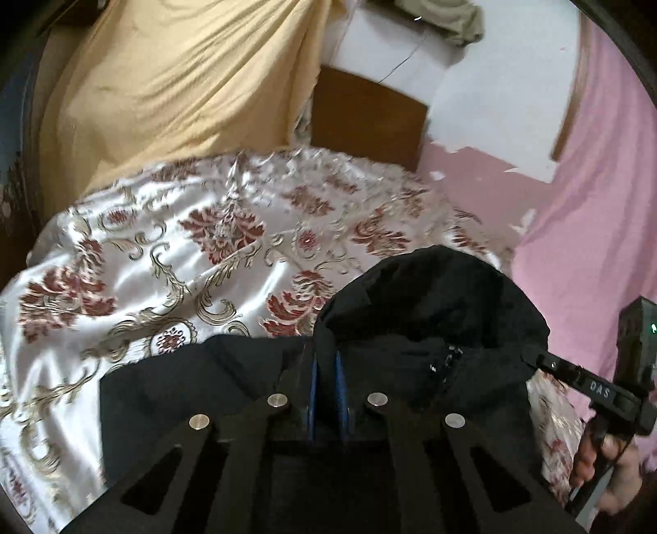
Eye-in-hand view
**Question:** How far away does the wooden headboard at pixel (x=366, y=119) sit from the point where this was shot? (in cm) Roughly is fine. Number only.
**Answer:** 115

**Question:** Distance from the wooden headboard at pixel (x=366, y=119) to the large black padded jacket at pixel (x=230, y=382)? (in cm) Roughly is fine. Number only.
**Answer:** 141

**Question:** The large black padded jacket at pixel (x=230, y=382) is how far from the camera? (in cm) Roughly is fine. Number only.
**Answer:** 17

**Question:** What's the camera's distance to the spot at pixel (x=308, y=309)? (in cm) Roughly is fine. Number only.
**Answer:** 36

